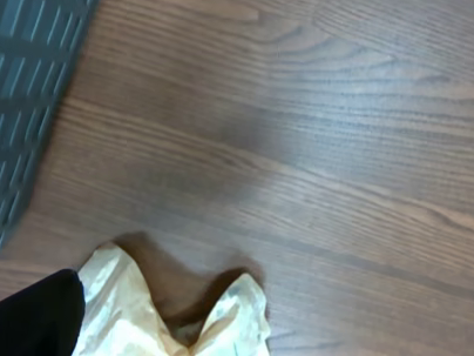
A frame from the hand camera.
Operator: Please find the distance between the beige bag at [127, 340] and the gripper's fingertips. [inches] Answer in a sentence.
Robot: Measured at the fingertips, my distance to the beige bag at [127, 340] is 10.8 inches.
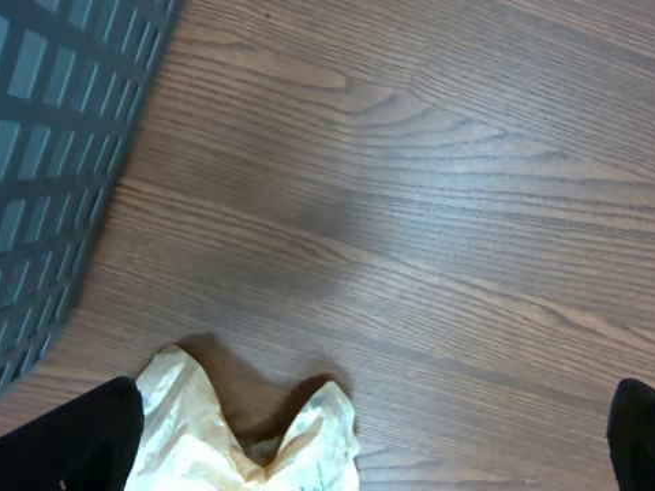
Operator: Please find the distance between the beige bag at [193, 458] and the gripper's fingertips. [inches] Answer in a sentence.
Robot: Measured at the fingertips, my distance to the beige bag at [193, 458] is 10.8 inches.
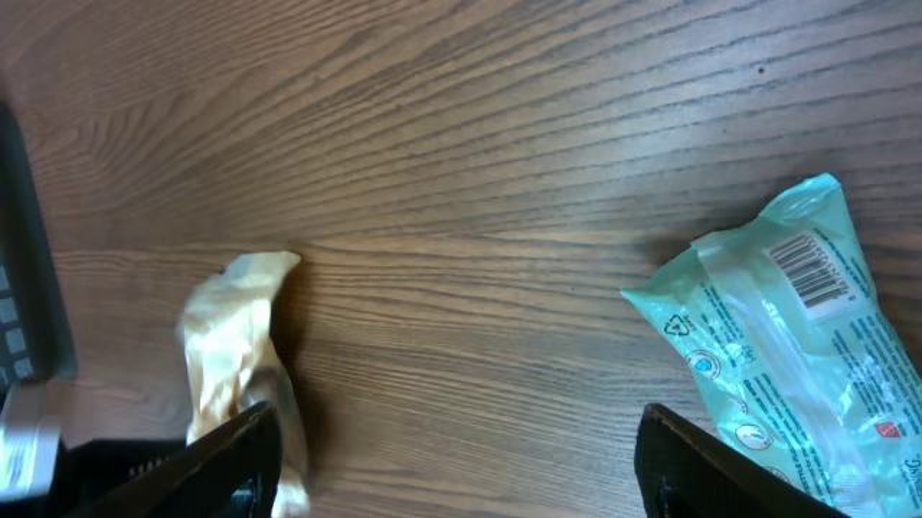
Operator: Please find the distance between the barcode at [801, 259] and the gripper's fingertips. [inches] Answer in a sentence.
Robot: Measured at the fingertips, my distance to the barcode at [801, 259] is 5.6 inches.
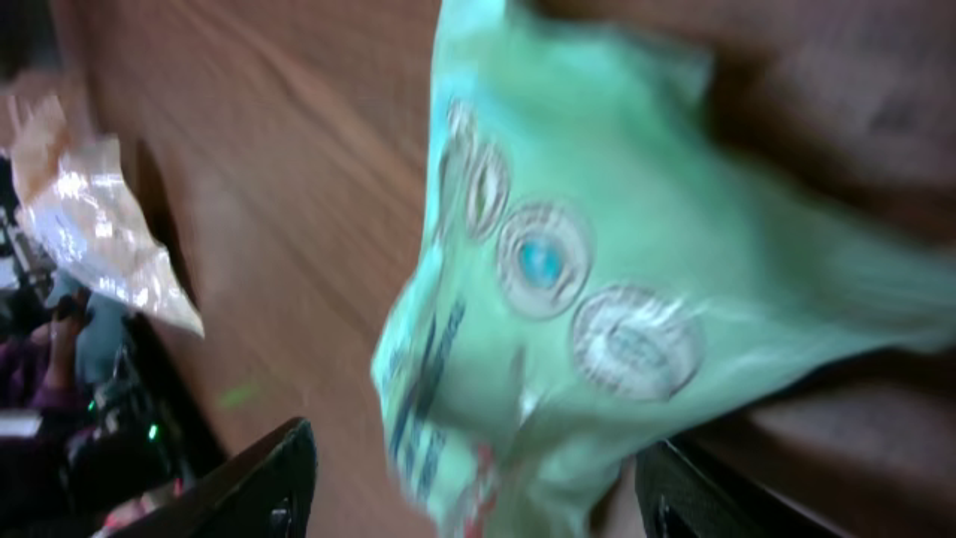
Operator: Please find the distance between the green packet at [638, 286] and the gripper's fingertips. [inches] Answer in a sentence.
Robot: Measured at the fingertips, my distance to the green packet at [638, 286] is 1.8 inches.
